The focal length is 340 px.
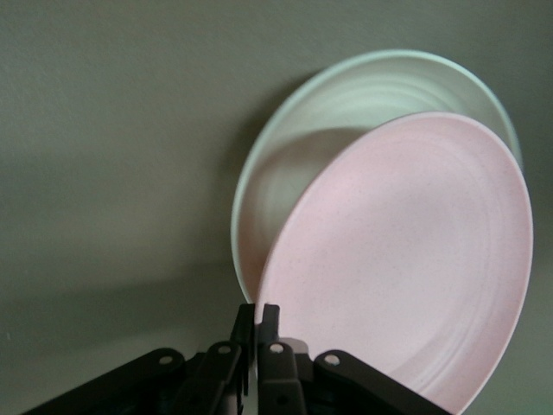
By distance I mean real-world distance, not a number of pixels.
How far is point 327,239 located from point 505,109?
17.7cm

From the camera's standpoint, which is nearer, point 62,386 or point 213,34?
point 213,34

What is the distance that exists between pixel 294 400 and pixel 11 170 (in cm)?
17.4

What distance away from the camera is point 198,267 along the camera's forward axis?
205 millimetres

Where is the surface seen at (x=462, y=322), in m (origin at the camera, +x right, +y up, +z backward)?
(0.124, -0.075, -0.225)

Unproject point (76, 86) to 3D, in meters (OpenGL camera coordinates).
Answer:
(-0.101, 0.062, -0.165)

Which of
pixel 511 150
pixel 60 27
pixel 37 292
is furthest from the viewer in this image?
pixel 511 150

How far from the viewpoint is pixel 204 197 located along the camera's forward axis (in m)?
0.196

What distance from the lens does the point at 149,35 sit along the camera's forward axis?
169 millimetres

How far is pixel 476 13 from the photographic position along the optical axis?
0.218 meters

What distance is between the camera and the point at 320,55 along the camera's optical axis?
0.196 metres

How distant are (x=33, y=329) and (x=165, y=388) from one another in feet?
0.427

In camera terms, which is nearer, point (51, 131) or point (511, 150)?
point (51, 131)

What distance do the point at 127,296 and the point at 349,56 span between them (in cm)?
19.5

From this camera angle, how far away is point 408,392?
95 mm

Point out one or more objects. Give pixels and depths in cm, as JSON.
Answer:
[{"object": "beige plate", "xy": [346, 113], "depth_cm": 20.6}, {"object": "pink plate", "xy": [406, 260], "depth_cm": 20.4}]

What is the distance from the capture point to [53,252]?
0.590 ft

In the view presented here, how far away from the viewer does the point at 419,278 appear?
0.210 meters
